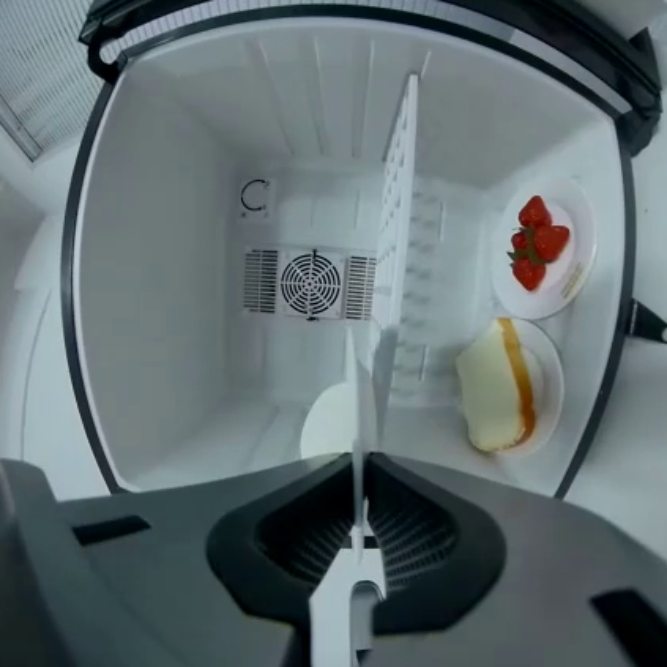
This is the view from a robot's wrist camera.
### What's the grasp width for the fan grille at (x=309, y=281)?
~8.2 cm.

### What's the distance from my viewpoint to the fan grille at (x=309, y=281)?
~30.6 cm.

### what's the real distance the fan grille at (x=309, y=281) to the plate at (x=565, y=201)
~30.6 cm.

